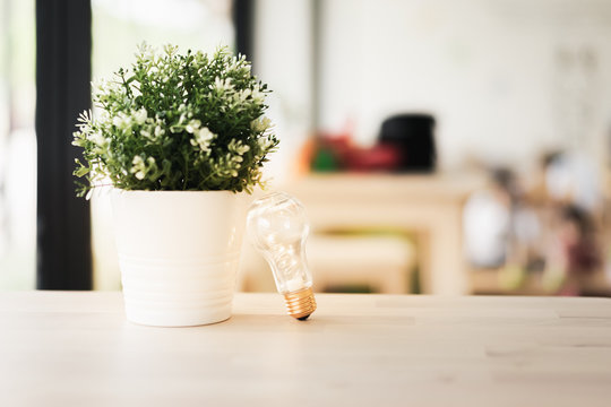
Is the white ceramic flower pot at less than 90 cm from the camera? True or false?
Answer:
True.
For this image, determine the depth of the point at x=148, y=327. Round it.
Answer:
76 cm.
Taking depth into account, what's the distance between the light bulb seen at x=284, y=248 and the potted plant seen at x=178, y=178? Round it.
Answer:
12 cm.
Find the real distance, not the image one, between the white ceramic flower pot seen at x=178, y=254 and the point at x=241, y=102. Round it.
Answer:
14 cm.
